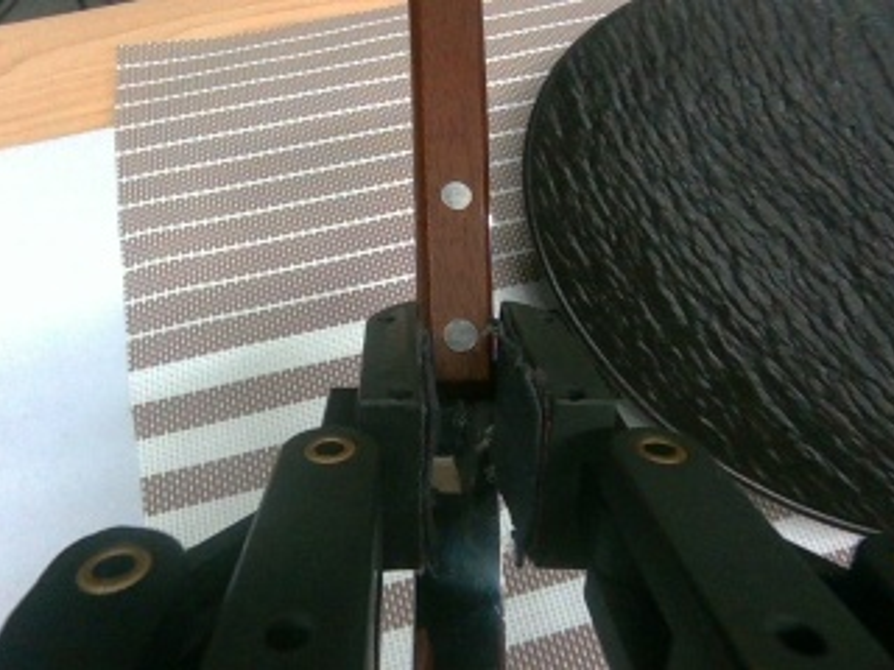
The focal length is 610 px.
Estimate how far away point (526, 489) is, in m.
0.079
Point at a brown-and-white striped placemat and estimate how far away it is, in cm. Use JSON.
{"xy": [264, 118], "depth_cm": 23.2}
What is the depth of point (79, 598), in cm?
5.3
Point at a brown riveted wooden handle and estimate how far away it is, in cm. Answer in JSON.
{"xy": [445, 233], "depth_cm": 9.7}
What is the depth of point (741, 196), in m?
0.204
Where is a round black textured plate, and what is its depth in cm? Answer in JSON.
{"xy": [761, 135], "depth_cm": 21.3}
